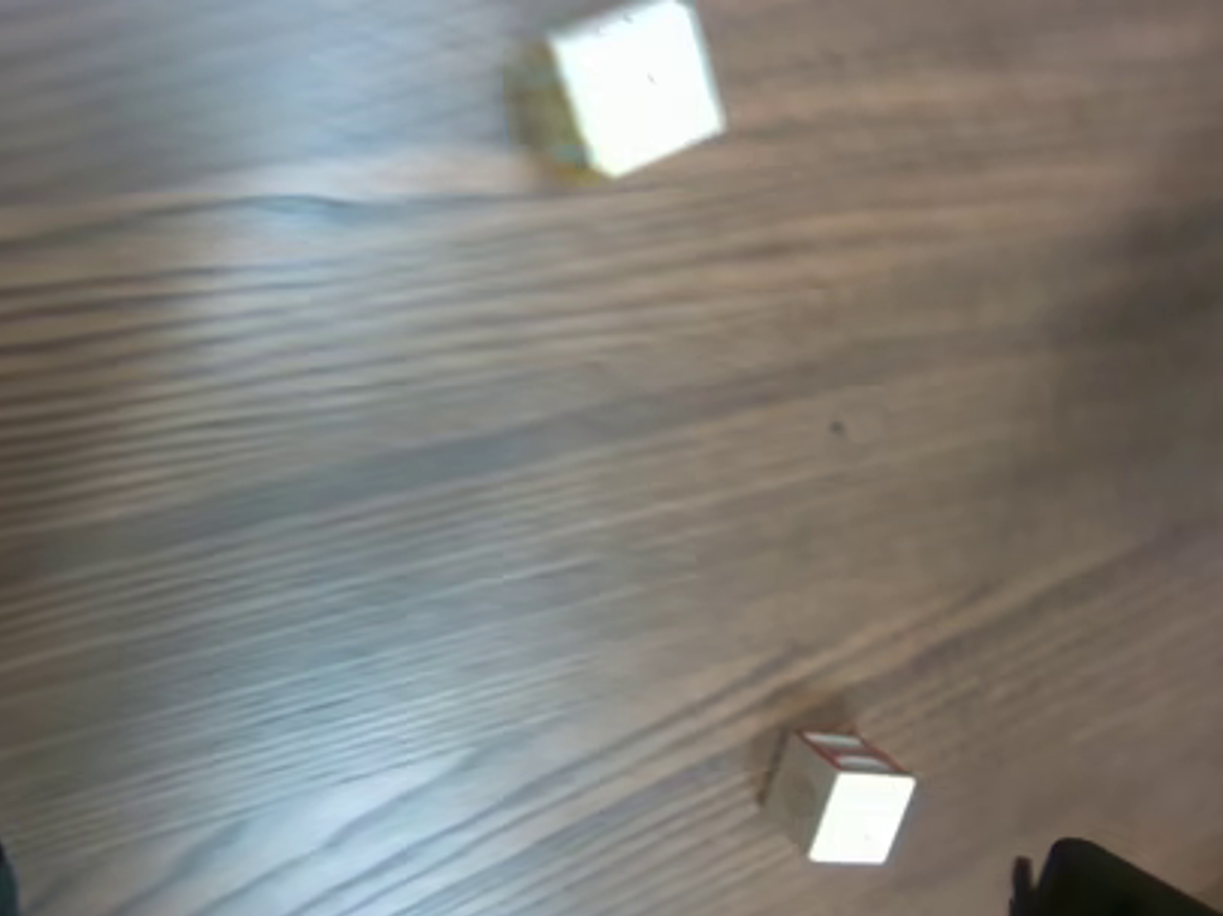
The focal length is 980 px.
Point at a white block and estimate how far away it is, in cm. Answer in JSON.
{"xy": [841, 784], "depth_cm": 29.6}
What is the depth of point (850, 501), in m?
0.302
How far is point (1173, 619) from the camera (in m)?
0.364
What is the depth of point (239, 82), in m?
0.217
